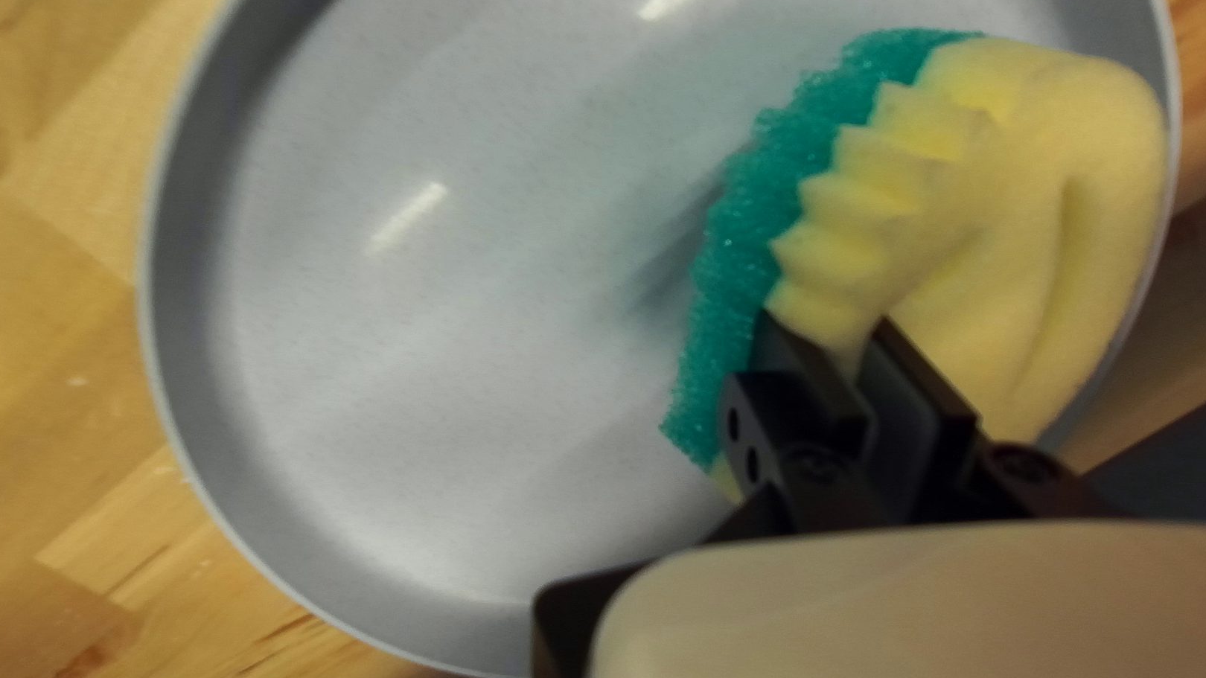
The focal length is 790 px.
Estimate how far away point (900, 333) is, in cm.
13.7
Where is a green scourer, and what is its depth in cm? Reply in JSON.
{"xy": [756, 210], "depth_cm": 14.1}
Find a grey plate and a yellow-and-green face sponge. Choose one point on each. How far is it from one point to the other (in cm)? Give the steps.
Grey plate: pixel (449, 146), depth ≈ 18.1 cm
Yellow-and-green face sponge: pixel (940, 202), depth ≈ 12.8 cm
Difference across the image ≈ 8.7 cm
Depth difference = 18.1 - 12.8 = 5.3 cm
Total distance = √(difference across the image² + depth difference²) = √(8.7² + 5.3²) = 10.2 cm
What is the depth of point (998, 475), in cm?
10.8
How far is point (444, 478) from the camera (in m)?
0.24
